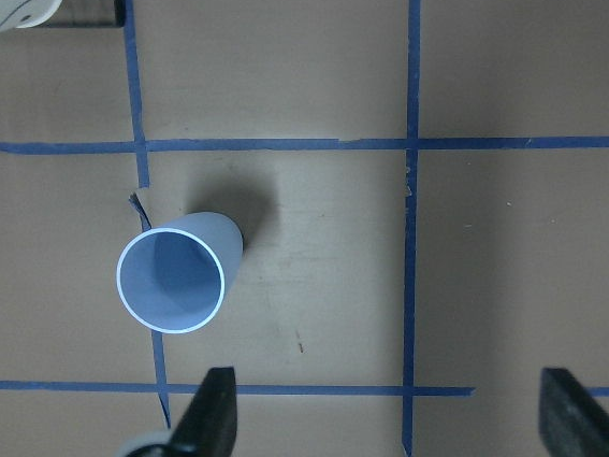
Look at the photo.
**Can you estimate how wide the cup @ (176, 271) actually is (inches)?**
3.8

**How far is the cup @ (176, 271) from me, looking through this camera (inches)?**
17.0

